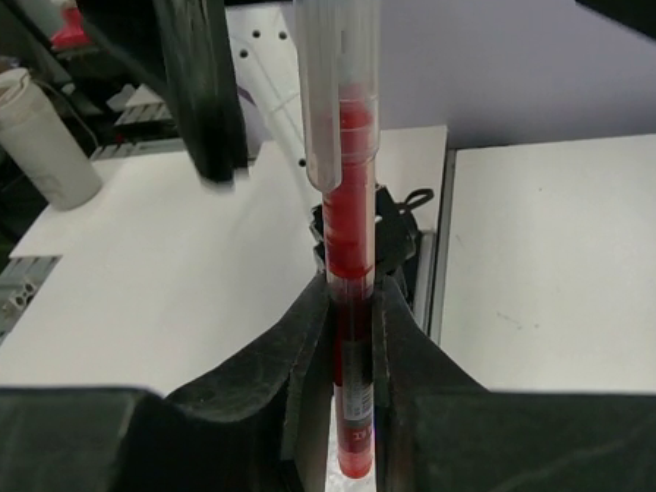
1. I need to know if the spot at 22,37 is closer than 170cm to the camera.
No
2. how far apart the spot at 22,37 and the spot at 290,71
Answer in cm. Tell me briefly.
Approximately 226.7cm.
3. What distance separates the spot at 47,195 from the camera? Answer in cm. Tell me briefly.
The depth is 86.8cm.
4. How much farther from the viewer is the spot at 596,120 than the spot at 300,461? Answer in cm. Tell me briefly.
Approximately 62.8cm.
5. Quick check: how far is the spot at 300,461 from the spot at 530,183? Answer in cm. Tell me briefly.
~63.6cm
6. how far is it the spot at 358,224 to the spot at 47,195
Answer in cm. Tell me briefly.
About 86.7cm, straight-line.
